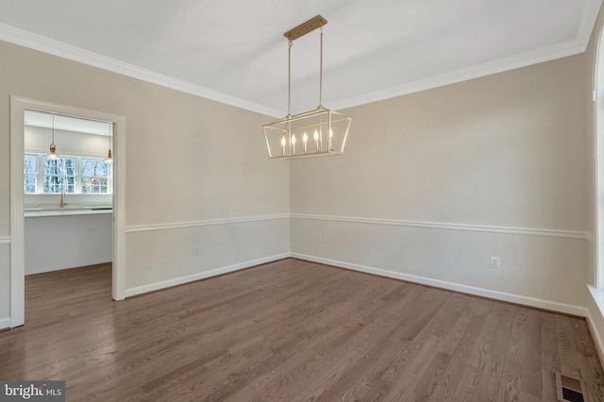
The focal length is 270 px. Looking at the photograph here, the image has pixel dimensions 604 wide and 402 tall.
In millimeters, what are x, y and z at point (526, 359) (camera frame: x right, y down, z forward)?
(1741, 1228, 2135)

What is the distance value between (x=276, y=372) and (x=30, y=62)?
3667 millimetres

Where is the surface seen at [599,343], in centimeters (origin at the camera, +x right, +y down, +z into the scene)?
(236, 113, 218)

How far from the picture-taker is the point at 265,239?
5.07 meters

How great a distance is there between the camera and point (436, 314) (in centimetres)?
293

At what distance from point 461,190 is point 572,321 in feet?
5.52

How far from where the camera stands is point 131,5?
7.33 feet

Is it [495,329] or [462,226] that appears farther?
[462,226]

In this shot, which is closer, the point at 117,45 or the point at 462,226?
the point at 117,45

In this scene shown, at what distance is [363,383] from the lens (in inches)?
74.0

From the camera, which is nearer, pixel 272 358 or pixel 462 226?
pixel 272 358

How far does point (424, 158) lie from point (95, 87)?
163 inches

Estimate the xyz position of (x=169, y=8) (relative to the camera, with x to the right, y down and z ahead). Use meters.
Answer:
(-1.09, -1.59, 2.26)

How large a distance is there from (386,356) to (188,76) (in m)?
3.87

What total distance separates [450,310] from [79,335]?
3.69m

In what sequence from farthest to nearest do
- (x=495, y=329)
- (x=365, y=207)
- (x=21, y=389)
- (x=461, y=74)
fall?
(x=365, y=207), (x=461, y=74), (x=495, y=329), (x=21, y=389)

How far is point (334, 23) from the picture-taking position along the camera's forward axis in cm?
249

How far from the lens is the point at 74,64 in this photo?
9.66 ft

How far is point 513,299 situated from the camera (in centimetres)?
319

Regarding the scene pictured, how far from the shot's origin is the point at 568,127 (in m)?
2.88

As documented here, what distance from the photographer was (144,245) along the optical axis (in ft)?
11.6

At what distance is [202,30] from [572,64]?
377 cm

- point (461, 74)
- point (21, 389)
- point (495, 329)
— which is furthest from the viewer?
point (461, 74)
